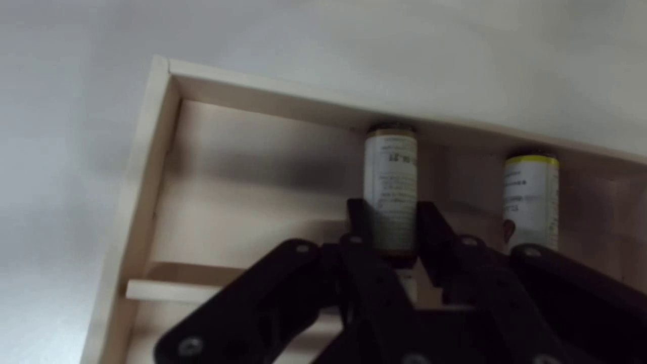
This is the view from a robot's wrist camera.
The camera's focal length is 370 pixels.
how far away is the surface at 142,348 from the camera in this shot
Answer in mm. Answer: approximately 147mm
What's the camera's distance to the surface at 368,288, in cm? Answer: approximately 9.4cm
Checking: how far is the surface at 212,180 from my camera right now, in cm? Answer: approximately 16.7cm
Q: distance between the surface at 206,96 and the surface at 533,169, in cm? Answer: approximately 15.5cm
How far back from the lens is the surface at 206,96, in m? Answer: approximately 0.166m
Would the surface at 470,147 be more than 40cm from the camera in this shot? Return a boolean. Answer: false
